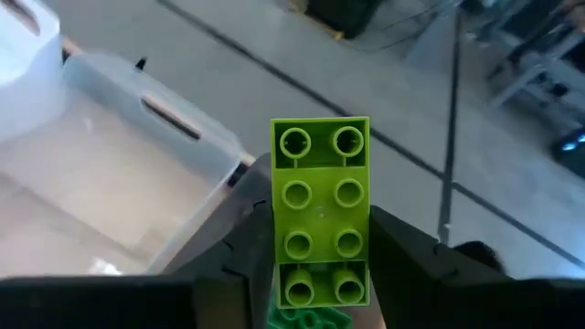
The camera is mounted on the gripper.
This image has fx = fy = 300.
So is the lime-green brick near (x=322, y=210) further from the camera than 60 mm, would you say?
yes

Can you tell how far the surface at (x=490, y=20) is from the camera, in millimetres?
Roughly 3548 mm from the viewpoint.

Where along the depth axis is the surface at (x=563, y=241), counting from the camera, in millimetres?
The depth is 2043 mm.

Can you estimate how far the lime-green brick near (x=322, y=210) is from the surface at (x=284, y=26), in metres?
Somewhere around 2.516 m.

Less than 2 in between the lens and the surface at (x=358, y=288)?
no

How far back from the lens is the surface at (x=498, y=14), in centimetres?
The surface at (x=498, y=14) sits about 347.1 cm away.

